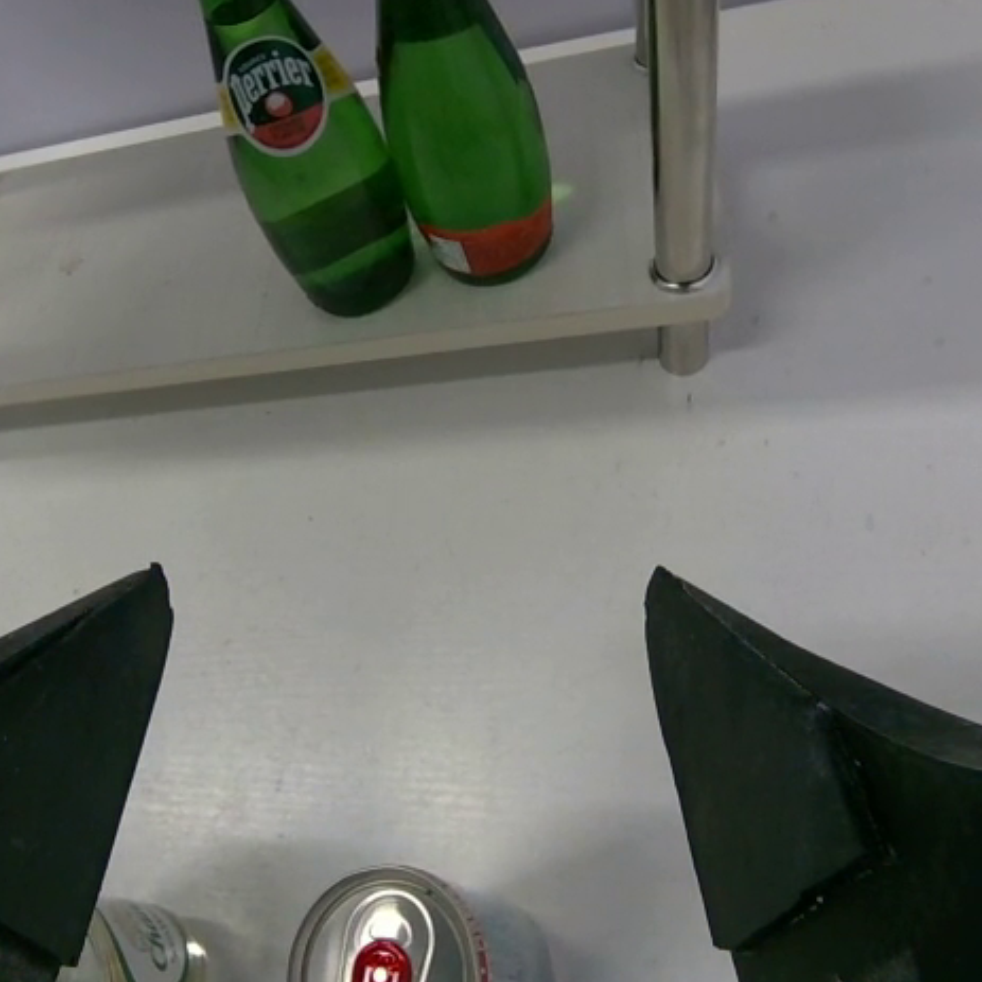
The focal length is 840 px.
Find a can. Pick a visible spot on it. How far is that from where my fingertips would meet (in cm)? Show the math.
Where the fingertips would meet: pixel (402, 595), depth ≈ 14.9 cm
Can: pixel (416, 947), depth ≈ 20.9 cm
Ahead = object depth − fingertip depth = 20.9 − 14.9 = 6.0 cm
Right of the fingertips ≈ 0.1 cm
Down from the fingertips ≈ 9.6 cm
Distance = √(ahead² + right² + down²) = √(6.0² + 0.1² + 9.6²) = 11.3 cm
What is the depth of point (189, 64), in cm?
63.7
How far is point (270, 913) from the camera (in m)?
0.349
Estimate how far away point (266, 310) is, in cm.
43.9
